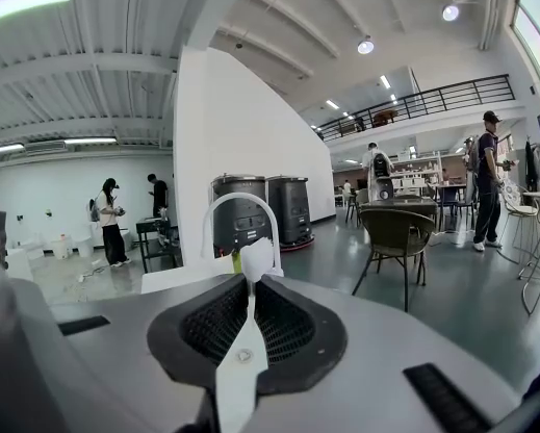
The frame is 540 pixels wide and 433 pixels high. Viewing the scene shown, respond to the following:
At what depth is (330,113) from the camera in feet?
21.712

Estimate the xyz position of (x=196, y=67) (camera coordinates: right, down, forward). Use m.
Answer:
(-0.654, -1.375, 0.974)

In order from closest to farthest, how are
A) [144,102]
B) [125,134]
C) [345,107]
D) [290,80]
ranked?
1. [144,102]
2. [125,134]
3. [290,80]
4. [345,107]

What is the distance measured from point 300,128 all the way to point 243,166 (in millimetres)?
1878

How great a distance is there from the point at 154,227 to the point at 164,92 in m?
2.149

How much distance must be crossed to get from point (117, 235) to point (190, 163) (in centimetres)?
272.7

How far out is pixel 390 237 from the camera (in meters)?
0.899

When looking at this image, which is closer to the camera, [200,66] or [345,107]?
[200,66]

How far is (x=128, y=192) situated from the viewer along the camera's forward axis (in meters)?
3.132

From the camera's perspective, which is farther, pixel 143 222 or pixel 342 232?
pixel 342 232

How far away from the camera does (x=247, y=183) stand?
5.243 ft

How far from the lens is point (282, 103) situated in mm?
2837

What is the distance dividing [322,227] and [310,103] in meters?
5.565

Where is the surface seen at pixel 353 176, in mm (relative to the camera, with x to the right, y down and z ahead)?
(4224, -1925, 7383)

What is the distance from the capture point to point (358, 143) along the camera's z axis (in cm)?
481.7

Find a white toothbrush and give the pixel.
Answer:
(241, 358)

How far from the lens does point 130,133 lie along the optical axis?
250.2 centimetres

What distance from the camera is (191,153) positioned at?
1079mm
